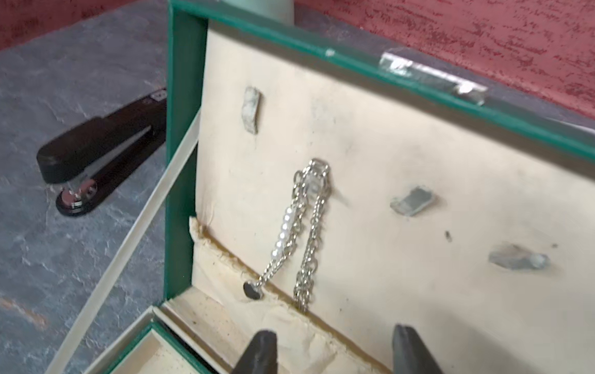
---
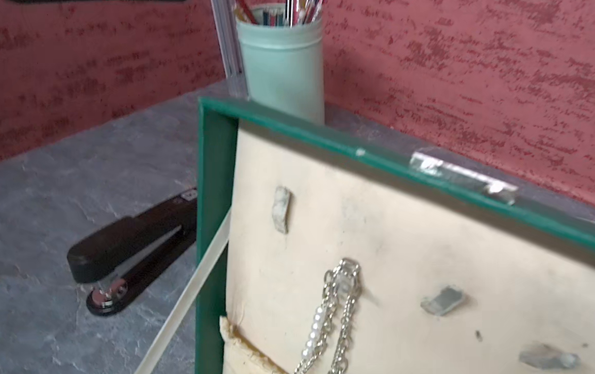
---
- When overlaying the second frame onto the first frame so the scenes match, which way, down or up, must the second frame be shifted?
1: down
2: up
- 2
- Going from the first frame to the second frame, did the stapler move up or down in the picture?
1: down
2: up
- 1
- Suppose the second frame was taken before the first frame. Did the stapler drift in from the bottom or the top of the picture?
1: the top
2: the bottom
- 2
